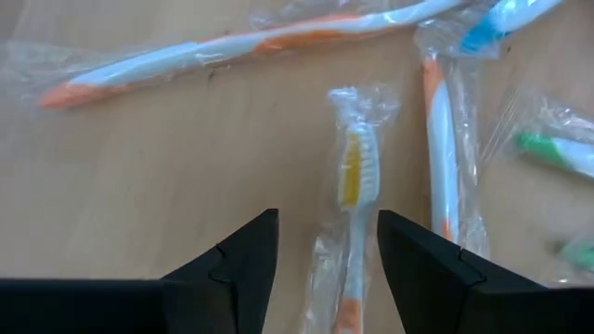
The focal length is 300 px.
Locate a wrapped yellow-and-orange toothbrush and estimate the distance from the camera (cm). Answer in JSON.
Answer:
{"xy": [351, 186], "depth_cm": 11.5}

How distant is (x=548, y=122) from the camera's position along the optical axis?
0.11 m

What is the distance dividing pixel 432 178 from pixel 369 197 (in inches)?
0.93

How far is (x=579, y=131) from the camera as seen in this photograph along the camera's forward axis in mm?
114

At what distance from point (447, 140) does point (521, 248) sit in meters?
0.05

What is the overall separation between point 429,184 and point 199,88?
0.10m

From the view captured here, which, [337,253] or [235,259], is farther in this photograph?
[337,253]

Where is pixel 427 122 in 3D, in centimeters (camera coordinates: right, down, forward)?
(4.8, -1.8, 11.2)

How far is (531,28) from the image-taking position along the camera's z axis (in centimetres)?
11.4

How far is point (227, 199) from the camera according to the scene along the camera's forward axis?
0.376ft

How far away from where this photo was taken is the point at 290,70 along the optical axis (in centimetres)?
11.4

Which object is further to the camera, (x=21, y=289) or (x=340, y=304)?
(x=340, y=304)

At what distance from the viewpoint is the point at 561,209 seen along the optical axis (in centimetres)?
11.6

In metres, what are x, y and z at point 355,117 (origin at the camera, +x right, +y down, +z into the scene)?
(0.021, -0.020, 0.114)

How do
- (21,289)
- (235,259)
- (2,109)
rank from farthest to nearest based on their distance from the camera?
(2,109), (235,259), (21,289)

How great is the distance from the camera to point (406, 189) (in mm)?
115

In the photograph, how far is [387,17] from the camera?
10.8 cm
